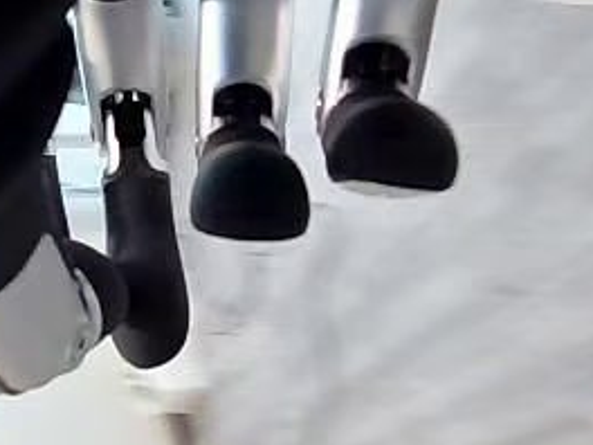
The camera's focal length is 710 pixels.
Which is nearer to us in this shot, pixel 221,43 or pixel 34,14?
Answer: pixel 34,14
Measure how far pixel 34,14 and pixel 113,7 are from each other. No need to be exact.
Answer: Roughly 9 cm.
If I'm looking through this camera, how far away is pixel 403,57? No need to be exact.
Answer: Depth: 14 cm.
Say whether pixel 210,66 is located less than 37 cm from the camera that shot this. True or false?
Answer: true
